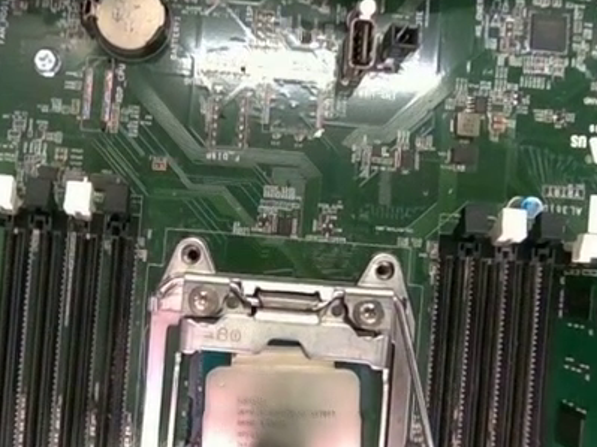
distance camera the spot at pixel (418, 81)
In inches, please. 7.1 in
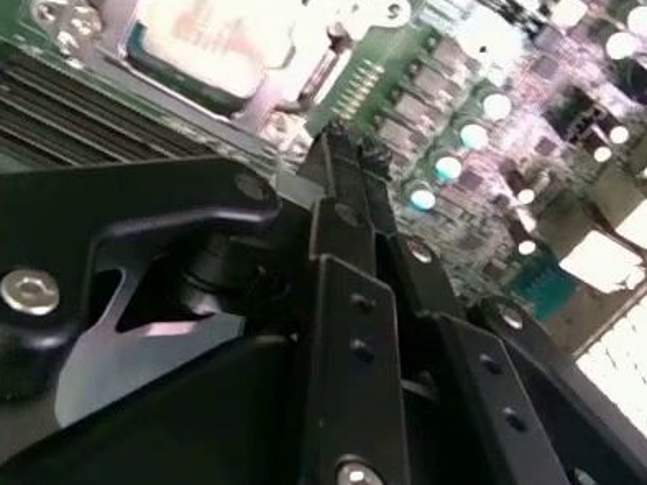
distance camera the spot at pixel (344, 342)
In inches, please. 3.3 in
